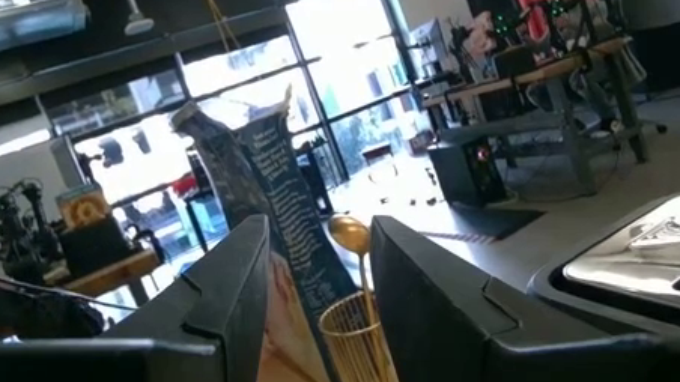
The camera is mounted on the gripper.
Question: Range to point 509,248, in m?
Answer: approximately 2.711 m

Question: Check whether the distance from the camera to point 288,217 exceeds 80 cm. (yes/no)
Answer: no

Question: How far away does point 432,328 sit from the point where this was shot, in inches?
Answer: approximately 3.2 in

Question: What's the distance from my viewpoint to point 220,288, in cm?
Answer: approximately 7.1 cm

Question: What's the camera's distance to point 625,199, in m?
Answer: approximately 2.806 m

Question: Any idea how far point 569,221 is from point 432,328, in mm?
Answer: approximately 2951 mm

